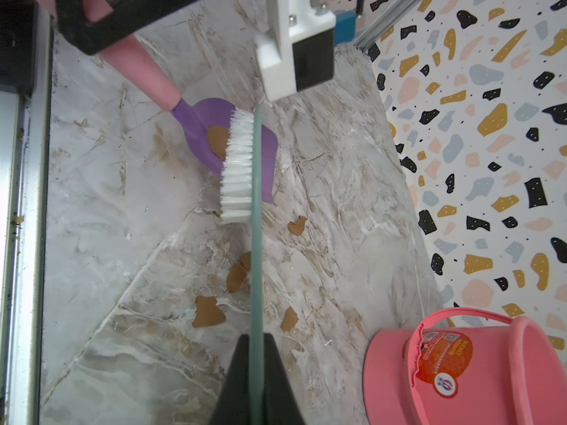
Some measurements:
Input: Could you tell me how long the round sticker is in the real world in cm? Roughly is fine. Answer in JSON.
Output: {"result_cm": 7}
Input: Which one's nearer, the green-backed brush or the round sticker? Answer in JSON.
Output: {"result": "green-backed brush"}
Input: What is the distance between the round sticker at (443, 358) and the green-backed brush at (237, 166), measured point to point in cm? Roughly is fine. Answer in JSON.
Output: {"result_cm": 33}
